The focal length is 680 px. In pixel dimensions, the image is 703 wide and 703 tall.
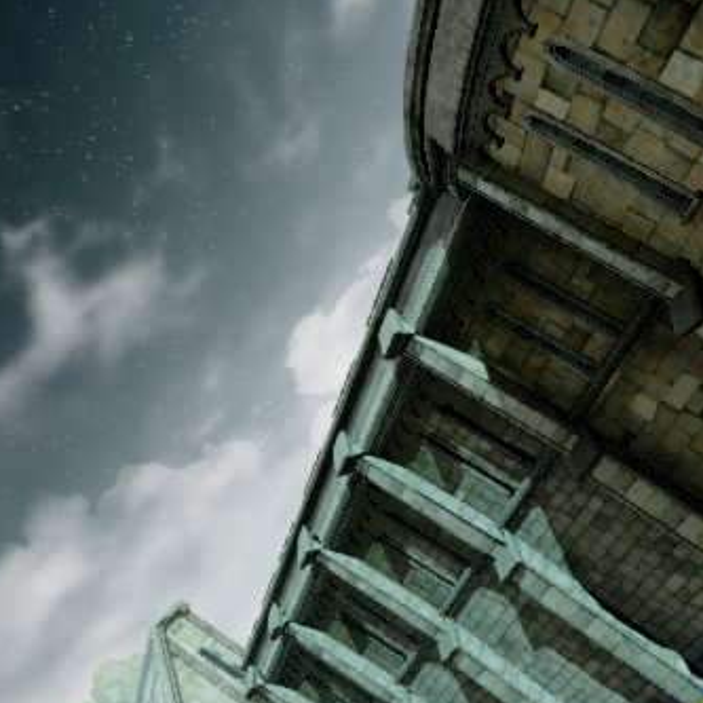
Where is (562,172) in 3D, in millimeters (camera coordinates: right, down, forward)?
(3020, -2523, 9292)

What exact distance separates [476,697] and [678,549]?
812 centimetres

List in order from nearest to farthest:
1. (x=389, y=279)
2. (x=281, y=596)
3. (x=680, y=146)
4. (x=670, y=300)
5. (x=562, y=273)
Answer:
(x=680, y=146) < (x=670, y=300) < (x=562, y=273) < (x=389, y=279) < (x=281, y=596)

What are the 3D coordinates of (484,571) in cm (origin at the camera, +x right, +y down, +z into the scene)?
(329, 532, 1581)

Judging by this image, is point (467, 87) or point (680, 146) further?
point (467, 87)

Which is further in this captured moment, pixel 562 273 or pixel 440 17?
pixel 562 273

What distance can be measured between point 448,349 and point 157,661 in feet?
52.8

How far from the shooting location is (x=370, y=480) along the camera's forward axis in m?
15.9

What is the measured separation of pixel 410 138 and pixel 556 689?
44.5ft

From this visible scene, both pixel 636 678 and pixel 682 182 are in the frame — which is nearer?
pixel 682 182

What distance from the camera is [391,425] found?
50.2ft

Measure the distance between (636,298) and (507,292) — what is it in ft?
7.87

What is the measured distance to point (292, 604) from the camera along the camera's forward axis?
787 inches

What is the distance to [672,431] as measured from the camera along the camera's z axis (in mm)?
11833

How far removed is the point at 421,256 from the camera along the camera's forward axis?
1317 cm

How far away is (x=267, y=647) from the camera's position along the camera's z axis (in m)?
21.8

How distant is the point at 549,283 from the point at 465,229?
185 cm

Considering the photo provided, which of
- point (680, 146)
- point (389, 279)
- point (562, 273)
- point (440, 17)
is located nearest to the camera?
point (680, 146)

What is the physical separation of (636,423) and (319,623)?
39.7ft

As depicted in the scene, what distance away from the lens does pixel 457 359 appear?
43.8ft

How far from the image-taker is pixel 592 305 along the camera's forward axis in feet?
38.9

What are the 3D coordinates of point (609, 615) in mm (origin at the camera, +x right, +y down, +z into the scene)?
(5645, 5753, 13768)

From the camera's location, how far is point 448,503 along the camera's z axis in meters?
15.2
